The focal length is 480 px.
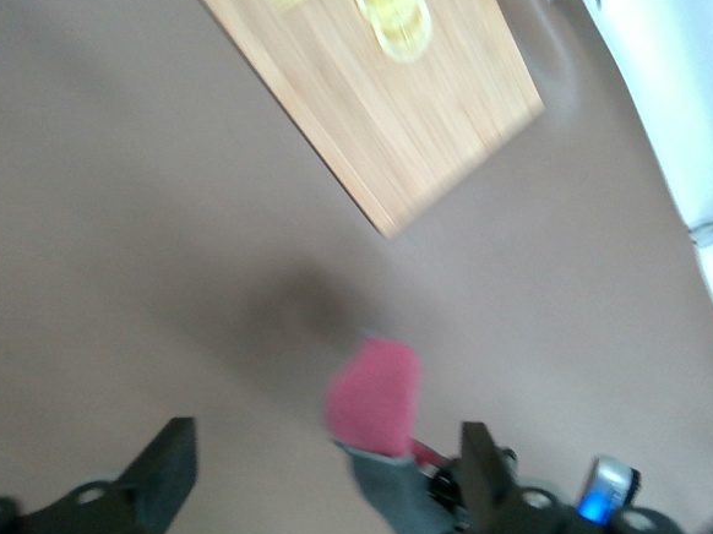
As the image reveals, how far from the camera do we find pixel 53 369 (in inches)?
19.65

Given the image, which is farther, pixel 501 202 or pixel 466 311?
pixel 466 311

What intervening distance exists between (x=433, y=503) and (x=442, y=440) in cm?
39.8

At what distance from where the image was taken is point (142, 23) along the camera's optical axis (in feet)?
1.36

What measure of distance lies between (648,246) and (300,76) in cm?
54.4

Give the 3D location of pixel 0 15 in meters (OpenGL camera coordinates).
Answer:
(-0.288, 0.204, -0.386)

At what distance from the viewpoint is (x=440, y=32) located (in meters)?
0.48

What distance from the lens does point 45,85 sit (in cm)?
41.1

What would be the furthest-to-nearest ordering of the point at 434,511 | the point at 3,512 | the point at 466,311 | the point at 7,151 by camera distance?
the point at 466,311 → the point at 7,151 → the point at 434,511 → the point at 3,512

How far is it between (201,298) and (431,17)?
0.38 metres

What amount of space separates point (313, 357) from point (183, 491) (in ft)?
1.47

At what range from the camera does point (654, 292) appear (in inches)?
28.07

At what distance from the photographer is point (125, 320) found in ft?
1.65

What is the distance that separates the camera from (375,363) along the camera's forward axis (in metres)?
0.39

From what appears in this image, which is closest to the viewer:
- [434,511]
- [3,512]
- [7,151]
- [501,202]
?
[3,512]

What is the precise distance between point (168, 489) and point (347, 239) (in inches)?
16.81

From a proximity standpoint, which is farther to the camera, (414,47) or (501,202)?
(501,202)

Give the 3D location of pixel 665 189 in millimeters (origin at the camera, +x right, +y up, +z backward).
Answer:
(428, 108, -650)

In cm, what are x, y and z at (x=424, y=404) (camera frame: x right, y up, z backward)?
(9.5, -19.2, -65.8)

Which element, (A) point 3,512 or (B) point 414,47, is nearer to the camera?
(A) point 3,512

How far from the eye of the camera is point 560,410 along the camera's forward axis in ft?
2.42

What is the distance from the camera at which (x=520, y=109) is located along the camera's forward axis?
1.783 feet

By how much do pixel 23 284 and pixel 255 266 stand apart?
224 mm
